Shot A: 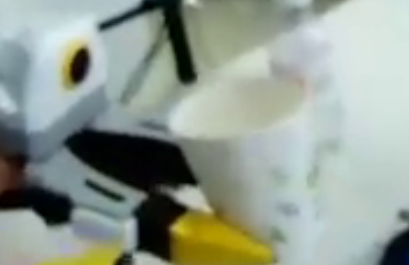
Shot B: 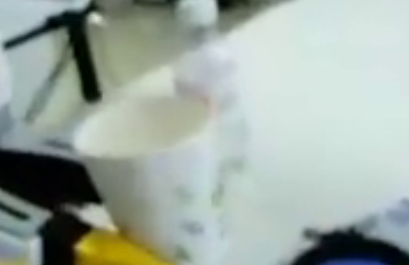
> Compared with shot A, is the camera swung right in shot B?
Yes.
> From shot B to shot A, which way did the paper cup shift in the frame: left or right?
Right.
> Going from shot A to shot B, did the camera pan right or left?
Right.
